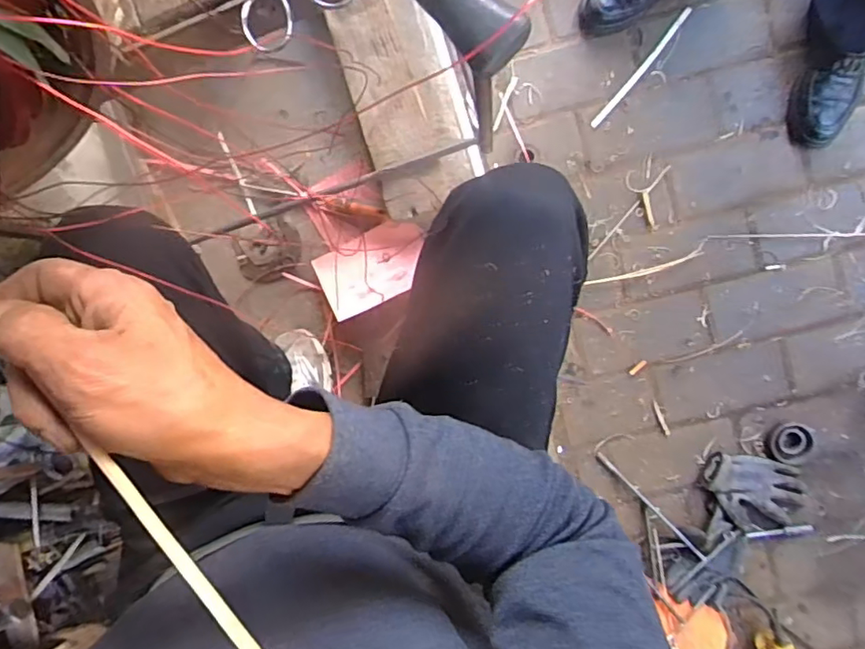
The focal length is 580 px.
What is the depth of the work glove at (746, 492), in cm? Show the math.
Endpoints: (701, 485), (804, 485)
Real size ≈ 19.0 cm
Size in the image = 804 - 701 = 103 px
Distance = focal length * real size / size in the image = 580 * 19.0 / 103 = 107.0 cm
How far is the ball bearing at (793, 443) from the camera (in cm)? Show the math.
Endpoints: (764, 443), (815, 443)
Real size ≈ 9.4 cm
Size in the image = 815 - 764 = 51 px
Distance = focal length * real size / size in the image = 580 * 9.4 / 51 = 106.9 cm
